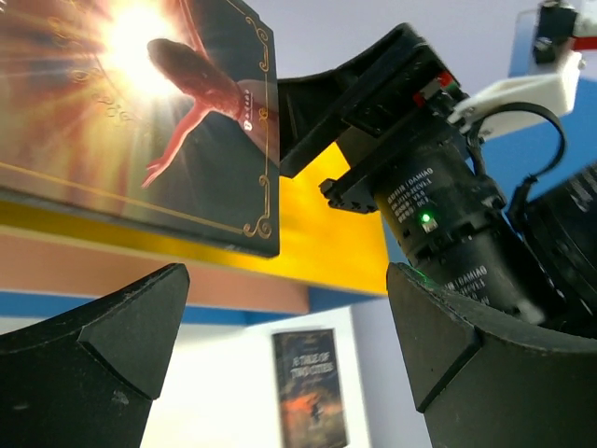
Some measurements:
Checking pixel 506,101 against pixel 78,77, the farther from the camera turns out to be pixel 506,101.
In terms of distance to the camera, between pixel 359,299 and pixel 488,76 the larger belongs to pixel 488,76.
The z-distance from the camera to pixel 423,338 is 10.8 cm.
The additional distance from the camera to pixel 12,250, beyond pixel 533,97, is 8.3 cm.
